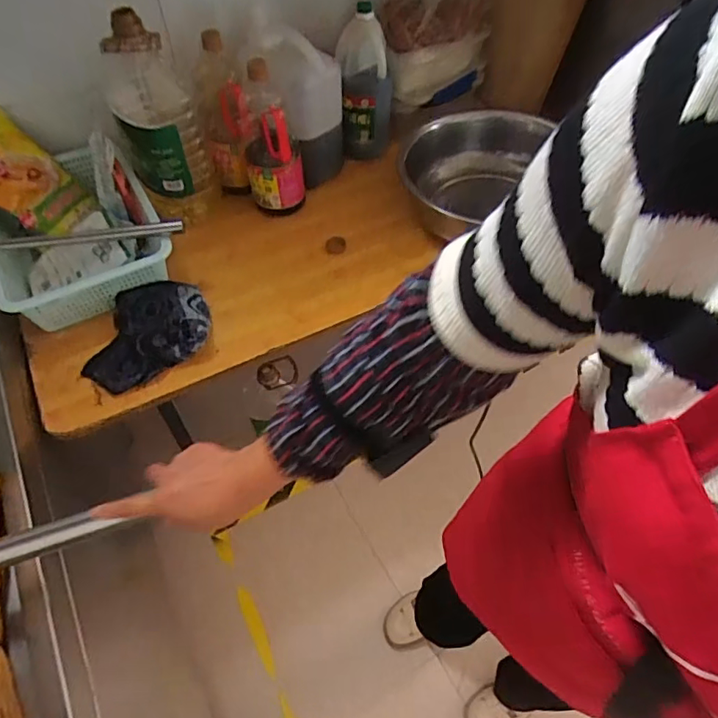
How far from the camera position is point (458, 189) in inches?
45.56

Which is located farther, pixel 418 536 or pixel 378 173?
pixel 418 536

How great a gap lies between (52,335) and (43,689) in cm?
54.4

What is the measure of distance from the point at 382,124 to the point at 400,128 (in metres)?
0.051

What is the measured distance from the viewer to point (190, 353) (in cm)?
87.3

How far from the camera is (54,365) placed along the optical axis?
87.6cm

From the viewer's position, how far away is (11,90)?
39.26 inches

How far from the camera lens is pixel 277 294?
977 mm

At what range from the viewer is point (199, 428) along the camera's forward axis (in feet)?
4.525

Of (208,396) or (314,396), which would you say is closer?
(314,396)

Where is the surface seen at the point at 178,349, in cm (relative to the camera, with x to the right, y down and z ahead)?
(-28.9, -1.4, 85.3)

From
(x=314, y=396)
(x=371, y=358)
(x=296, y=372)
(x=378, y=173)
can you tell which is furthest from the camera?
(x=296, y=372)

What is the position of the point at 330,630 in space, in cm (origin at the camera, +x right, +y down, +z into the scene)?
(-7.0, 67.7, 128.8)

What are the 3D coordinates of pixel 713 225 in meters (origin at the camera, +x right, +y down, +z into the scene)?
(0.130, -0.049, 0.188)

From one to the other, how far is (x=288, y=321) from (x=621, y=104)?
30.44 inches

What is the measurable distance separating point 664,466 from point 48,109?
1193 millimetres

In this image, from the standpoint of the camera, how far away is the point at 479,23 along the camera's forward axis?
1.164m

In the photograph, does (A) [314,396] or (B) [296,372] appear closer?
(A) [314,396]

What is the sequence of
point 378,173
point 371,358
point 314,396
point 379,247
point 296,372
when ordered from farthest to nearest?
point 296,372, point 378,173, point 379,247, point 314,396, point 371,358

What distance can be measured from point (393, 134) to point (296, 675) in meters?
1.279

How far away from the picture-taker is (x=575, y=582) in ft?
1.277

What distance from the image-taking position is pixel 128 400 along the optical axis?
85.1 cm

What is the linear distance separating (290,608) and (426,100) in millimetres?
1255
